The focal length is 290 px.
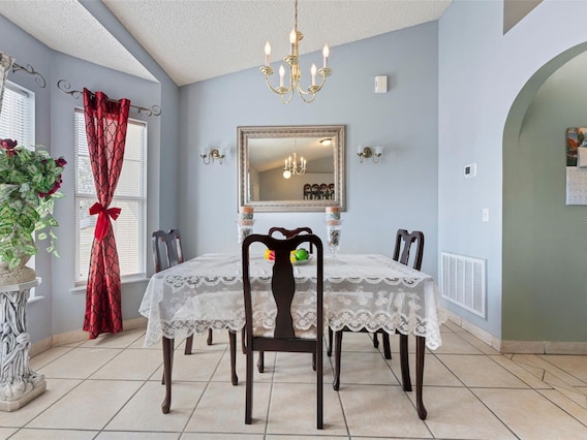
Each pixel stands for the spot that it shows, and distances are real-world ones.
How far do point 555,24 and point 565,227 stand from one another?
1.51 m

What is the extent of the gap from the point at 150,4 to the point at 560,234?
149 inches

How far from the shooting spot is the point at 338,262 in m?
2.00

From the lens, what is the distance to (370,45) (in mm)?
3440

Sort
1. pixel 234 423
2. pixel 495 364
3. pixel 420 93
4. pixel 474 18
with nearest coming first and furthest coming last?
pixel 234 423
pixel 495 364
pixel 474 18
pixel 420 93

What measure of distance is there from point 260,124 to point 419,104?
1883 millimetres

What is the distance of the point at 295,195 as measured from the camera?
3.47 m

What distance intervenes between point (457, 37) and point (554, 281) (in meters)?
2.54

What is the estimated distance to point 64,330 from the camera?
257cm

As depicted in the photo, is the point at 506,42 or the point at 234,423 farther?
the point at 506,42

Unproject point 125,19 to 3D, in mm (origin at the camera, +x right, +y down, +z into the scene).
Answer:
(-1400, -1673, 2390)

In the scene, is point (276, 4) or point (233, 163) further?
point (233, 163)

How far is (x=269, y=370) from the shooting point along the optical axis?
212 cm

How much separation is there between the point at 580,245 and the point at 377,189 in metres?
1.80

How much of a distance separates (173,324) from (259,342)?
0.49 m

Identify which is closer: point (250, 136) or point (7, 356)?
point (7, 356)

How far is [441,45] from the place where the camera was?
3.37 meters

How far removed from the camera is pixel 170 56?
9.63ft

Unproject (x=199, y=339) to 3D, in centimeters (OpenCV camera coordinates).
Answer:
(-88, 112, 269)

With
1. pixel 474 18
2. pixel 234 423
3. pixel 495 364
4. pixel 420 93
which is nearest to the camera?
pixel 234 423

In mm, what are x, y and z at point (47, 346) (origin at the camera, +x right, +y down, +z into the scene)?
(-2118, 1087, 2452)

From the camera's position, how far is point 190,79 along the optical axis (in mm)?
3412

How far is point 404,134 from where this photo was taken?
3.45 metres
